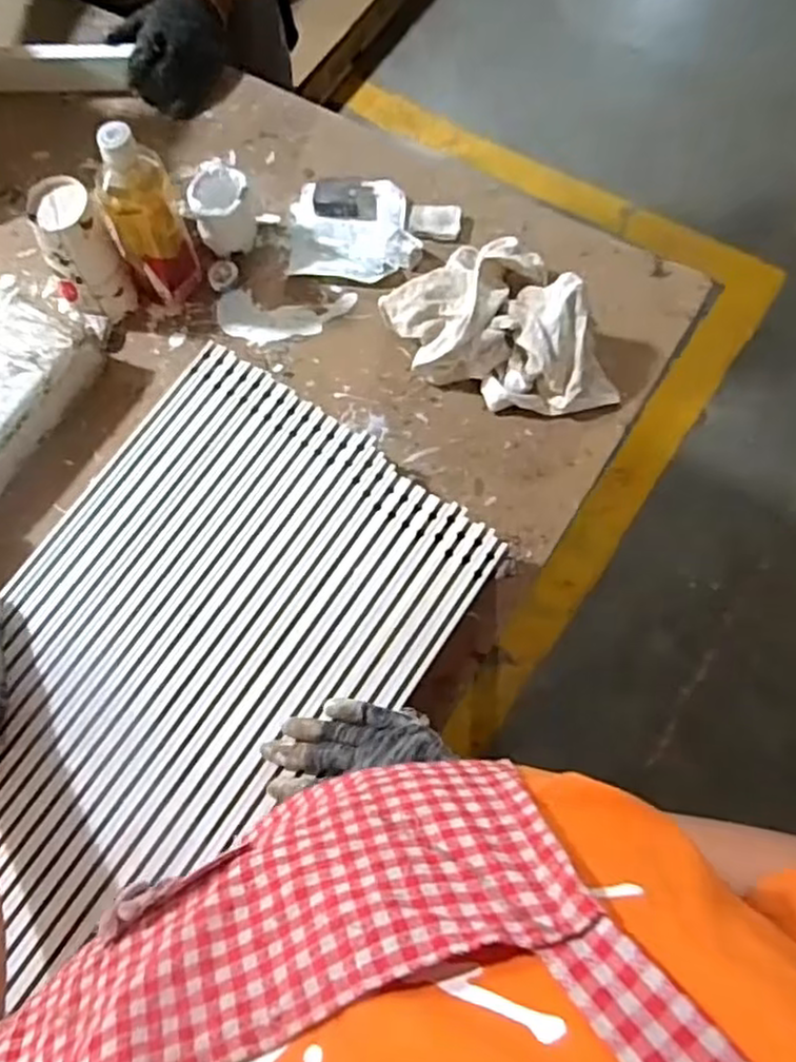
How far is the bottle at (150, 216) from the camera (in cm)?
70.7
